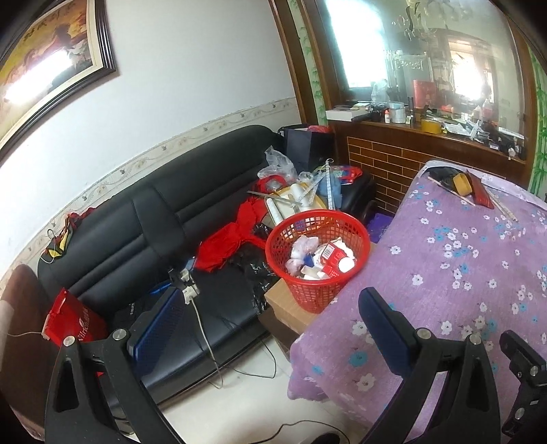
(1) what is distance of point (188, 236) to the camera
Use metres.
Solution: 1.044 metres
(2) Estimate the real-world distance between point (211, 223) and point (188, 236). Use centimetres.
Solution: 14.4 centimetres
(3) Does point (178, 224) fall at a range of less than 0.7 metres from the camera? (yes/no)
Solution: no
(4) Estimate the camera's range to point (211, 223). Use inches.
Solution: 43.6 inches
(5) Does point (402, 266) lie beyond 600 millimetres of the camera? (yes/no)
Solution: no
